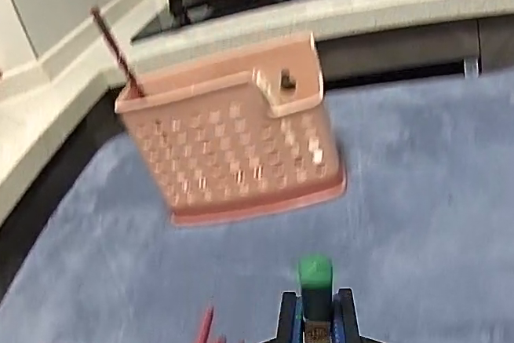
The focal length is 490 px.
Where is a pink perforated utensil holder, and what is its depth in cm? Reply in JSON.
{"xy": [234, 133], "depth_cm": 42.7}
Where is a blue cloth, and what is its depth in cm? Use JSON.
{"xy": [504, 236], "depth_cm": 38.4}
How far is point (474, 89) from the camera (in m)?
0.57
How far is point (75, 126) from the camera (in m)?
0.76
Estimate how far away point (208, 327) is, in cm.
38.1
